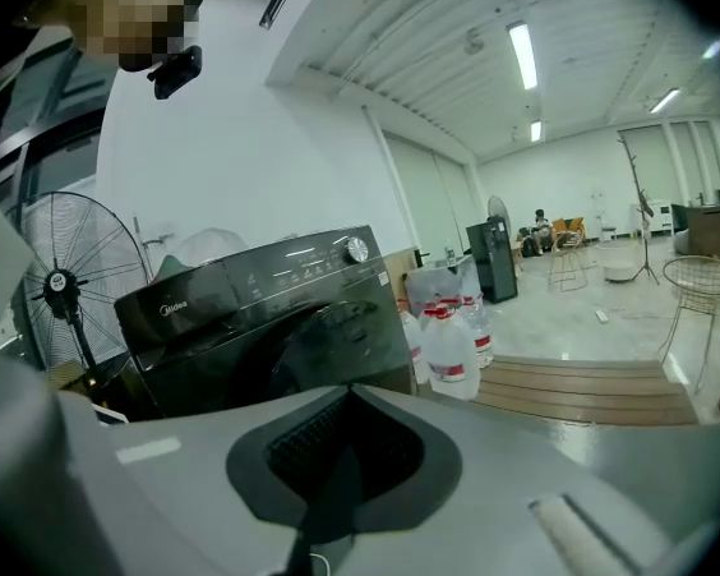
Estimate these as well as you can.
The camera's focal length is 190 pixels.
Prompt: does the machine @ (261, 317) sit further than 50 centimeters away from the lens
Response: no

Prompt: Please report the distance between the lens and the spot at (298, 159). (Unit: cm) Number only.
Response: 120.6

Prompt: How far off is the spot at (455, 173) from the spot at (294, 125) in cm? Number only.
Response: 386.9

